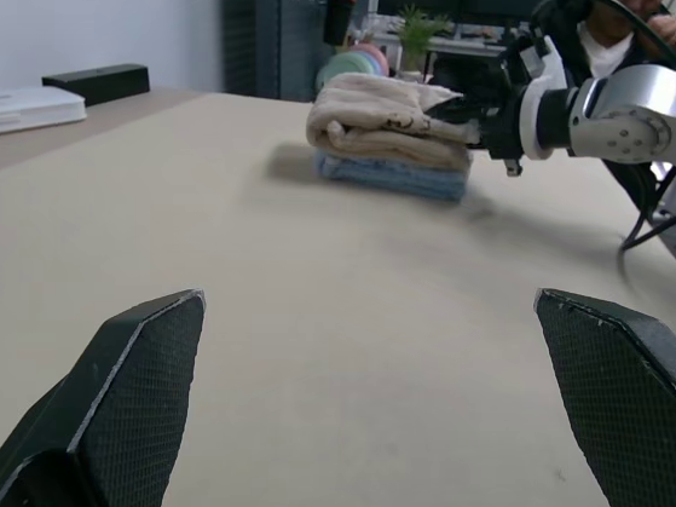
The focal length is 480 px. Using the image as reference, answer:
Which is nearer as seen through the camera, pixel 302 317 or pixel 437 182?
pixel 302 317

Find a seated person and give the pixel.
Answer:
(618, 22)

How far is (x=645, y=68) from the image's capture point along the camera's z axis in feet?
1.078

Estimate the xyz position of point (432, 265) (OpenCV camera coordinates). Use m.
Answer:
(0.064, 0.009, 0.323)

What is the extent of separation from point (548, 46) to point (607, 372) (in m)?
0.388

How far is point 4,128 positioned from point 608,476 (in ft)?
2.088

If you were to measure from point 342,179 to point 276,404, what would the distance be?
304 mm

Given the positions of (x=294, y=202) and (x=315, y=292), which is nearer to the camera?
(x=315, y=292)

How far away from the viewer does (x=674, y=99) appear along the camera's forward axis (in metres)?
0.315

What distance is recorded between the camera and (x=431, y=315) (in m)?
0.268

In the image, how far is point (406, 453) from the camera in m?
0.182

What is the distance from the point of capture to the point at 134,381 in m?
0.068

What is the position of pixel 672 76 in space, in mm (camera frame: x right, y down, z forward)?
(226, -119, 322)

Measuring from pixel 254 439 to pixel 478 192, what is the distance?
1.161 ft

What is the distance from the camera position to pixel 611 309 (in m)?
0.082

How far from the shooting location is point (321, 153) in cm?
47.6

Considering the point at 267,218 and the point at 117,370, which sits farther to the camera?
the point at 267,218

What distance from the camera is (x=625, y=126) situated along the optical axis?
1.081 feet
